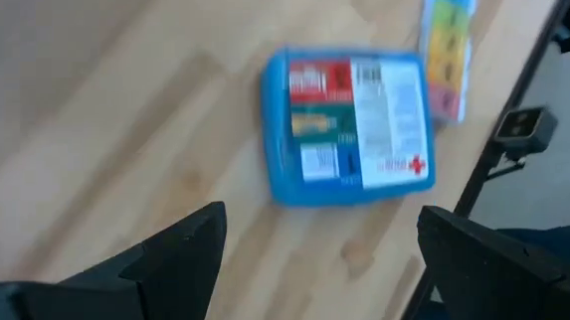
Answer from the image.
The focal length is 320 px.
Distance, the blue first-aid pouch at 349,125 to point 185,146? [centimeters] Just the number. 15.2
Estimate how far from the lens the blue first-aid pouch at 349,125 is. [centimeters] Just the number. 30.1
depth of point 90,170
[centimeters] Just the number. 26.8
